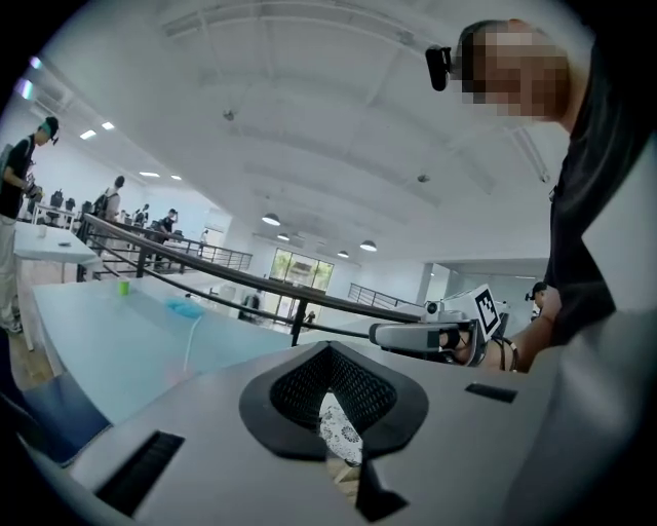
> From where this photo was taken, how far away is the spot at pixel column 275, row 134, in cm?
Depth: 260.7 centimeters.
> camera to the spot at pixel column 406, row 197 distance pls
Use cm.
Maybe 358.0 centimeters.
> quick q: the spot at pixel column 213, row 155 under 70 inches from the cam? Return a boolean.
False
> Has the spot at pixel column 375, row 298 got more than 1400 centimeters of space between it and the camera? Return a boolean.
False
